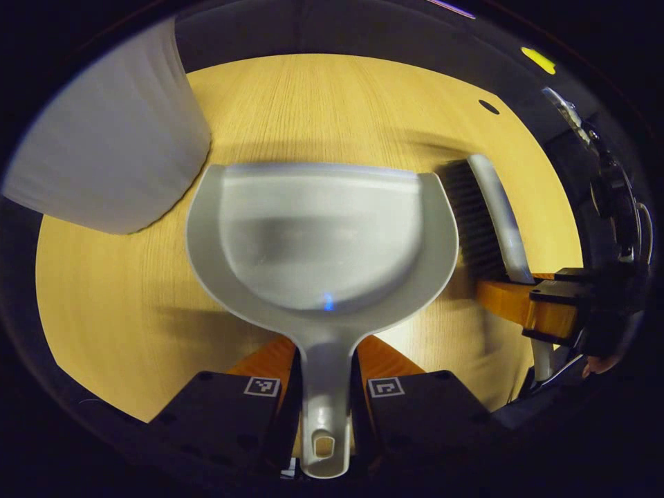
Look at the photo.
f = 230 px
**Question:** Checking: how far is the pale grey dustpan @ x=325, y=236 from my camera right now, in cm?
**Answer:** 16.0 cm

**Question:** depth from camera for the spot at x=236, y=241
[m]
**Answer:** 0.151 m

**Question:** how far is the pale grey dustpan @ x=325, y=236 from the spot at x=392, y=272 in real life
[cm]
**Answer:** 5.8 cm

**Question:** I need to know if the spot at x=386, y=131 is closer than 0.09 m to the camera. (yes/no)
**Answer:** no

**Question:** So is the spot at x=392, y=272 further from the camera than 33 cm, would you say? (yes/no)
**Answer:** no

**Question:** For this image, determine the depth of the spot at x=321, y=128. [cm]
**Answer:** 19.5 cm

